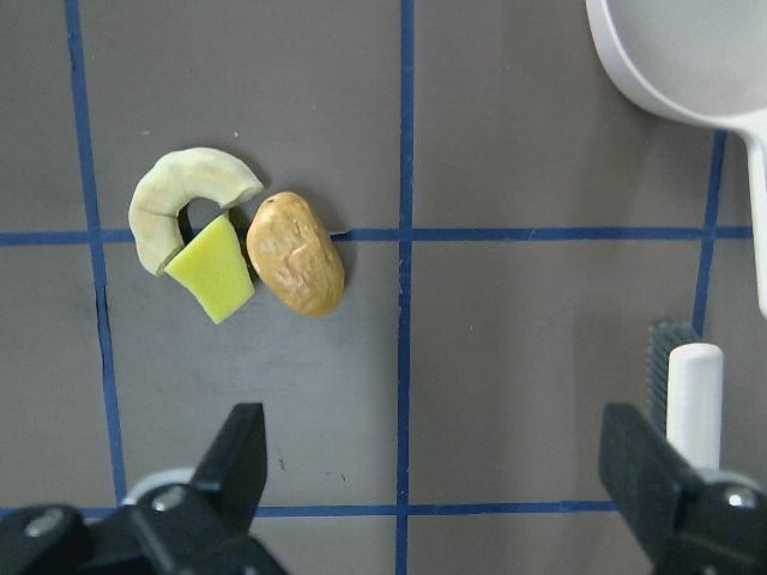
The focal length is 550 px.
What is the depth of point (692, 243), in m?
0.438
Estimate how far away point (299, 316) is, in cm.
43.7
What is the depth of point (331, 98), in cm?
41.1
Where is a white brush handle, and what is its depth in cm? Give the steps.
Pixel: (696, 364)
Opposite edges: (668, 404), (720, 406)
Span in pixels = sqrt((720 - 668)**2 + (406 - 404)**2) = 52 px
True span ~ 3.8 cm
Depth = focal length * true span / span in pixels = 550 * 3.8 / 52 = 40.2 cm
